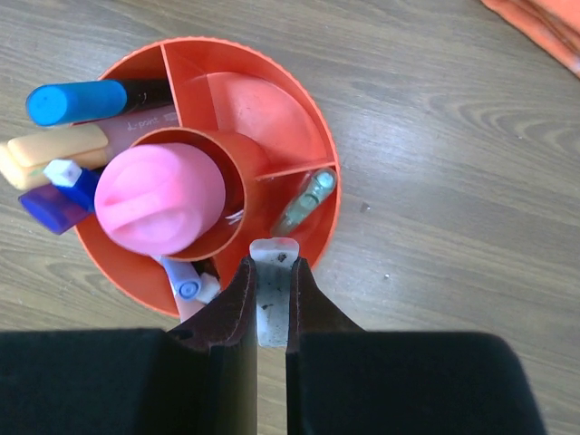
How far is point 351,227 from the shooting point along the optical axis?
0.922ft

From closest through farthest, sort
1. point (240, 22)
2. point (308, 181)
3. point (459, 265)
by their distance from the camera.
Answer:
point (308, 181), point (240, 22), point (459, 265)

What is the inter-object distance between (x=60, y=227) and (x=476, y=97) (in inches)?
10.84

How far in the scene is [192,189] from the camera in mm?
126

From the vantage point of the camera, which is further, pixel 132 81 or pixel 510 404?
pixel 132 81

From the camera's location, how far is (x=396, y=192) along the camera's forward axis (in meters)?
0.273

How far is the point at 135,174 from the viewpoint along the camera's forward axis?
0.123m

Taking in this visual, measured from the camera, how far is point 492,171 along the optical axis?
0.265m

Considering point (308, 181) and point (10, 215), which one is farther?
point (10, 215)

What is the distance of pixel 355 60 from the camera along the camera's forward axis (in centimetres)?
25.6

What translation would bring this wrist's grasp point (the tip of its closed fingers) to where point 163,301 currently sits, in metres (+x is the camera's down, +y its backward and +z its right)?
(0.028, -0.059, -0.069)

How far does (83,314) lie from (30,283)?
0.054 metres

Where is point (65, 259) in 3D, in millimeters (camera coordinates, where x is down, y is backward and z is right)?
(35, -304, -196)

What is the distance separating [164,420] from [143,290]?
0.194m

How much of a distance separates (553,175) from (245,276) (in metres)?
0.260

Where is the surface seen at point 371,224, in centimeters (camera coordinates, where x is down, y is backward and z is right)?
(0.4, -27.9, 6.2)

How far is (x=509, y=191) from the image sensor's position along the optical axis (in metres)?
0.267

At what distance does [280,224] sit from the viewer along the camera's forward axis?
0.216 meters

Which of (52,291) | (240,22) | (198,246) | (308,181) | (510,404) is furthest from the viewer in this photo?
(52,291)

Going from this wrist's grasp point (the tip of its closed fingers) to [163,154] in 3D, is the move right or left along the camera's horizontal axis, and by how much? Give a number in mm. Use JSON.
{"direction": "left", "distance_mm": 39}

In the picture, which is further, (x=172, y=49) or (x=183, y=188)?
(x=172, y=49)

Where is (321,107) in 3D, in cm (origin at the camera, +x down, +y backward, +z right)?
(-8.3, -26.4, 2.1)

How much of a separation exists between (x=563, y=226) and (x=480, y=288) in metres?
0.077

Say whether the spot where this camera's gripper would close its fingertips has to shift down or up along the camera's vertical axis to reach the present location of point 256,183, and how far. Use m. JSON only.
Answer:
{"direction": "up", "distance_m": 0.037}

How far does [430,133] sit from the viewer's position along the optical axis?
0.861ft

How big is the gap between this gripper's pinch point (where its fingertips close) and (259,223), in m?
0.049

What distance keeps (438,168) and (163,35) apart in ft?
0.746
